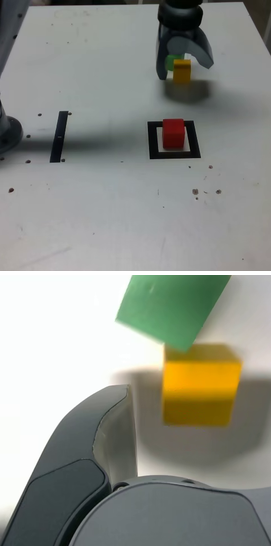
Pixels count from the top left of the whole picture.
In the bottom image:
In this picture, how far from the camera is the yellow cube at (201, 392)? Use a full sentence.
The camera is separated from the yellow cube at (201, 392) by 12.4 cm.
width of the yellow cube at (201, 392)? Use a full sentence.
The physical width of the yellow cube at (201, 392) comes out to 4.0 cm.
